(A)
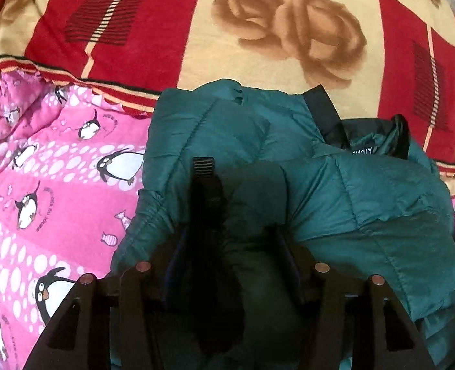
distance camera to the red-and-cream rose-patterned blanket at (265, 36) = 190 mm.
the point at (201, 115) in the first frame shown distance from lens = 143 mm.
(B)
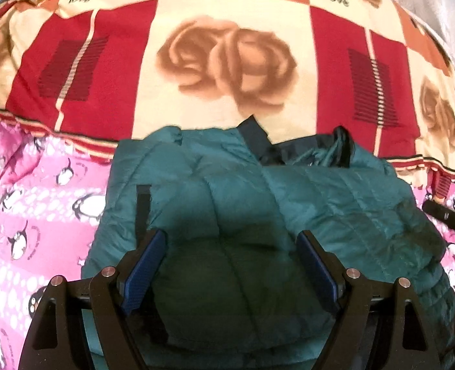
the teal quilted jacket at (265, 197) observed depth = 148 mm.
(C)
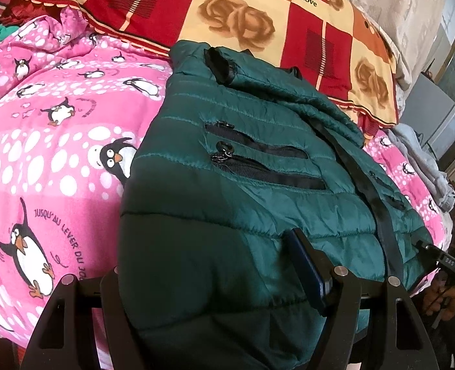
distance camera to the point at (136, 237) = 79 mm.
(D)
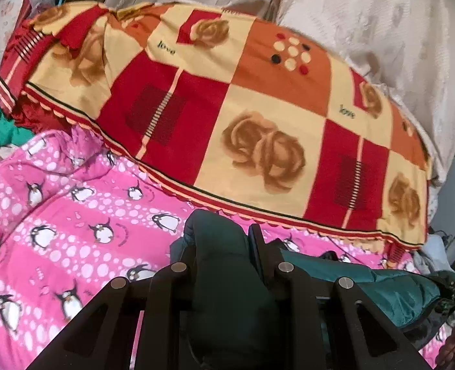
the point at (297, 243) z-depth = 469 mm.
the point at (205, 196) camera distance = 443 mm.
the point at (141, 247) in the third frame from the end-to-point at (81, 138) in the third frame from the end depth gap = 153 mm.
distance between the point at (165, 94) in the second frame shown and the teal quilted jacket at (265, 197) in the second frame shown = 209 mm.
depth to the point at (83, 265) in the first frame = 105 mm.
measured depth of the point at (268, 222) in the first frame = 110 mm.
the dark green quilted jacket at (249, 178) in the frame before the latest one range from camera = 137 mm.
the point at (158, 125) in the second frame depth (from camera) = 262 mm.
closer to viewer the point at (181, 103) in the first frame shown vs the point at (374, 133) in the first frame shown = The point at (181, 103) in the first frame shown.
